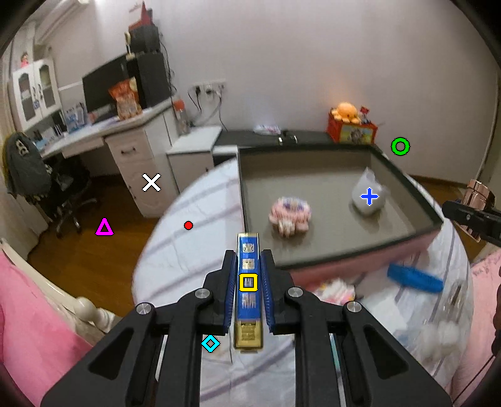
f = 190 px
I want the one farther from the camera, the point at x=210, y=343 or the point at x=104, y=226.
the point at x=104, y=226
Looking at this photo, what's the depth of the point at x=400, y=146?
127.9 centimetres
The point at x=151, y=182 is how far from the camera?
109.4 centimetres
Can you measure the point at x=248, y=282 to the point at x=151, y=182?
117.2 centimetres
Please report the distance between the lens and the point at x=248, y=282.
9.8 centimetres
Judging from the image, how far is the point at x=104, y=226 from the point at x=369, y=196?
168.4 centimetres
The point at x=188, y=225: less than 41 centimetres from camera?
yes
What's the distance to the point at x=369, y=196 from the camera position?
23.3 centimetres
